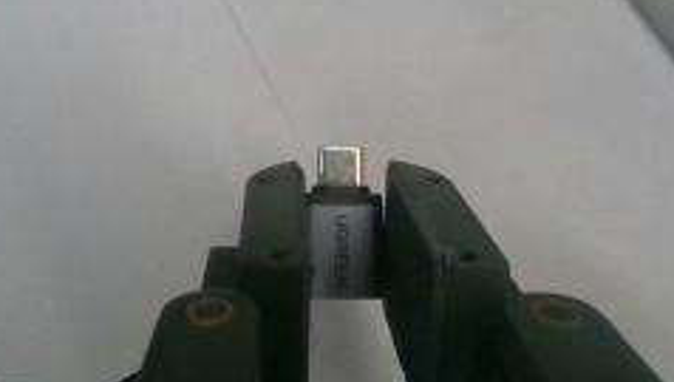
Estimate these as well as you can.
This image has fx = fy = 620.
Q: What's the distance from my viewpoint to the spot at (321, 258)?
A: around 9 centimeters
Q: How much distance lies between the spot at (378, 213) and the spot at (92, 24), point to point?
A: around 11 centimeters
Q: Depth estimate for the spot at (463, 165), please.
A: around 15 centimeters
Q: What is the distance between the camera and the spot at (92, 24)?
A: around 16 centimeters
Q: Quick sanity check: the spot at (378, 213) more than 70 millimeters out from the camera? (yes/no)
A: yes
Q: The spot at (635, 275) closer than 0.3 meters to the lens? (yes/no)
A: yes
